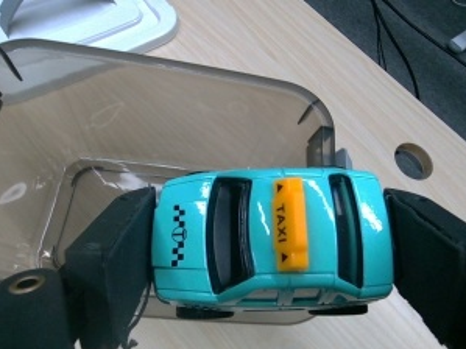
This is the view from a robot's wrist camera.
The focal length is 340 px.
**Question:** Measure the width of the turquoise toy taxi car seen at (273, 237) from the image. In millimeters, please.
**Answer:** Around 33 millimeters, I'd say.

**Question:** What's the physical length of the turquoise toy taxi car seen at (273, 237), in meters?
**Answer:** I'd put the turquoise toy taxi car seen at (273, 237) at 0.057 meters.

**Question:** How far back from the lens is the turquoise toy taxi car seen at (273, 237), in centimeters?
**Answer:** 7.7 centimeters.

